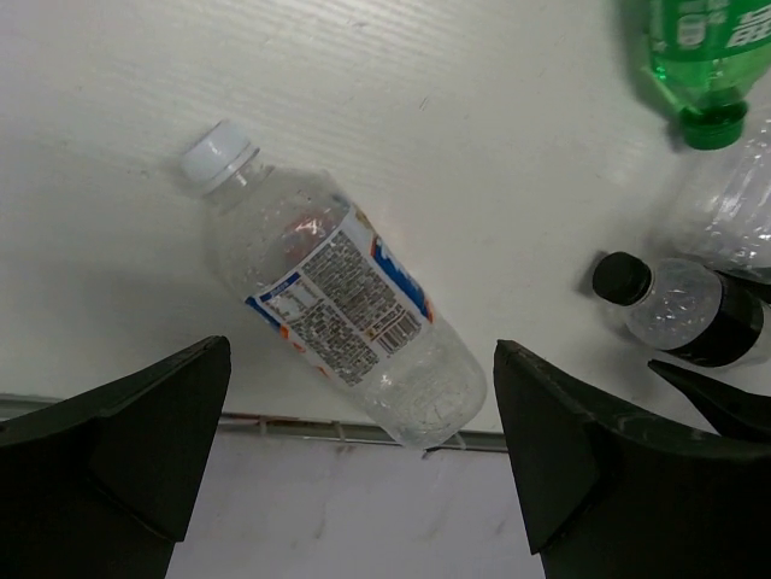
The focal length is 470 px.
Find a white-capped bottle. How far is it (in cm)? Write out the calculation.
Position in the image: (343, 320)
Edge pixels: (197, 141), (457, 432)
Size in pixels = sqrt((457 - 197)^2 + (432 - 141)^2) = 390 px
Real size: about 19.2 cm
Depth = focal length * real size / size in pixels = 470 * 19.2 / 390 = 23.1 cm
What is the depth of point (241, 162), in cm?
19.3
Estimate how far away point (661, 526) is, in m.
0.06
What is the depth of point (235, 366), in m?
0.28
